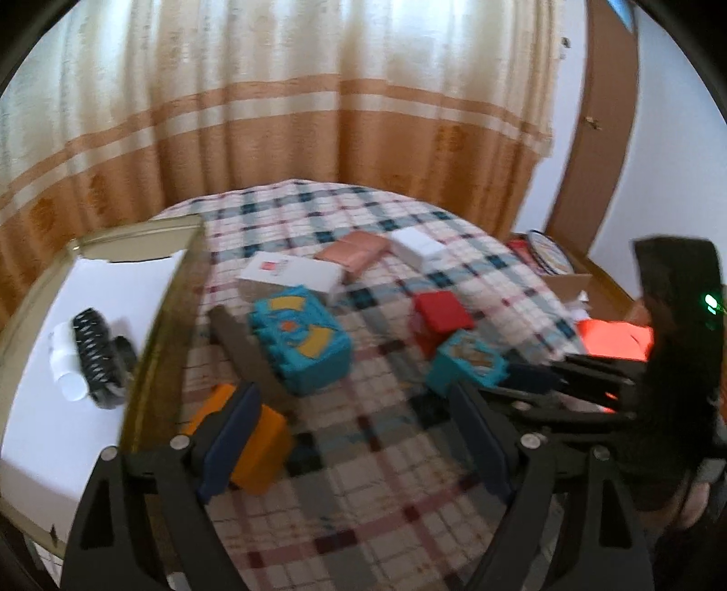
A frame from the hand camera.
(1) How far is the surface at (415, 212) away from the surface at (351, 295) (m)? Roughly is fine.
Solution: Somewhere around 0.18 metres.
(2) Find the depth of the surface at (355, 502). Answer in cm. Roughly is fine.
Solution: Somewhere near 12 centimetres.
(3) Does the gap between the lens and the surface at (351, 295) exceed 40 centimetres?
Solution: Nope
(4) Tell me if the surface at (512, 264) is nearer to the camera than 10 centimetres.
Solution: Nope
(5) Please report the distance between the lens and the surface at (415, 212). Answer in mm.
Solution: Depth: 345 millimetres.
